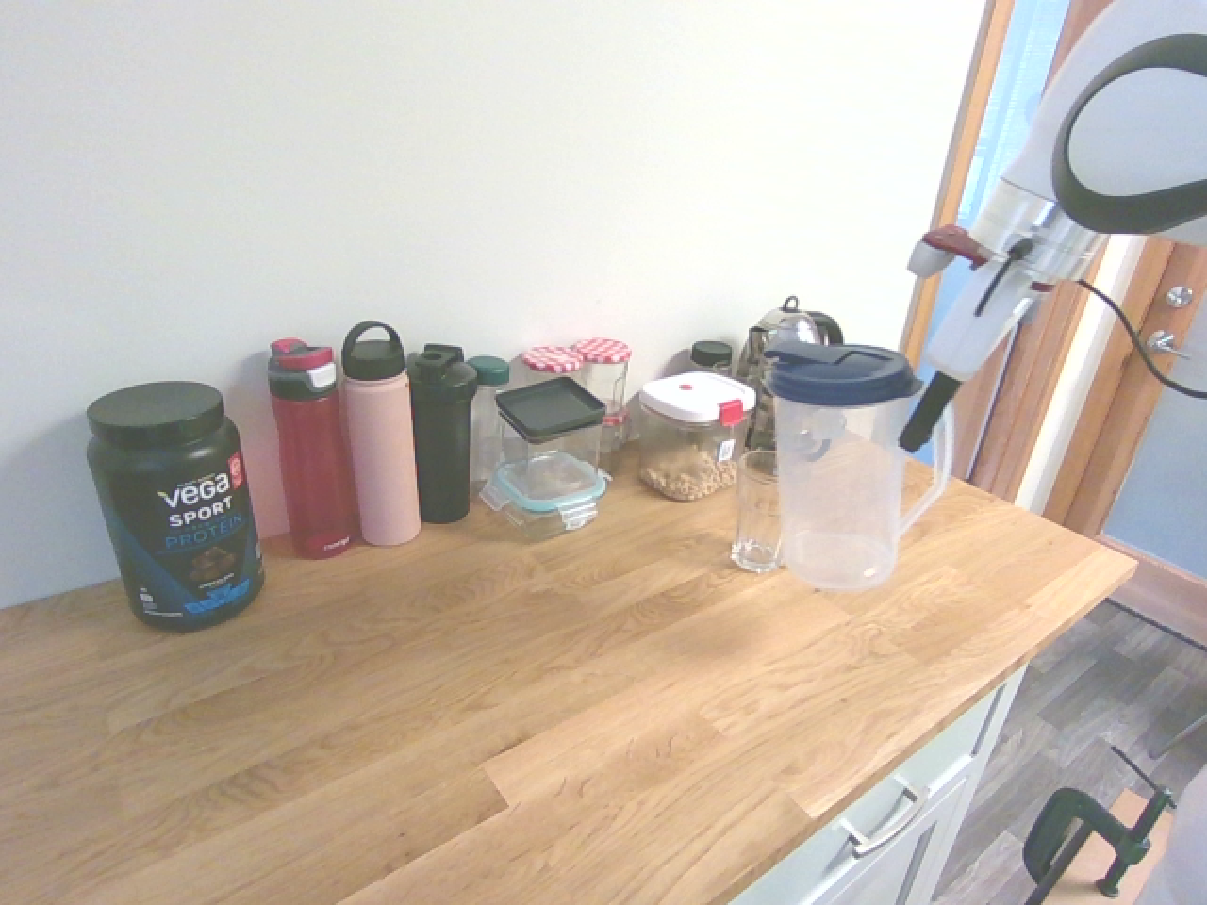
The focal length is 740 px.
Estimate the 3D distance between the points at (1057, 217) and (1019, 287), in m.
0.061
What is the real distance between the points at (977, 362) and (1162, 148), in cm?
17.1
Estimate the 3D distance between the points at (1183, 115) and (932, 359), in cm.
20.0
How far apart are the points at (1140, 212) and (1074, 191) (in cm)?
3.5
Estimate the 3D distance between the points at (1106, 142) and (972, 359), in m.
0.159
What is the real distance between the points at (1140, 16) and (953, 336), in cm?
21.5
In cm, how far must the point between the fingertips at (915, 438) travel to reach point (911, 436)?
1.2
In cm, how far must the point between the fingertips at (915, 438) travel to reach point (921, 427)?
2.2
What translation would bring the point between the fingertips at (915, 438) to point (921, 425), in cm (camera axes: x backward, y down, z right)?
2.0, -1.1, -0.4
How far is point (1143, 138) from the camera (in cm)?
37.4
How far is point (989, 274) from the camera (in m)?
0.500
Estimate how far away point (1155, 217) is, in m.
0.386
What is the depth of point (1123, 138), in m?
0.380
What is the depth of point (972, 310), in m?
0.504
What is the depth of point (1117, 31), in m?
0.462
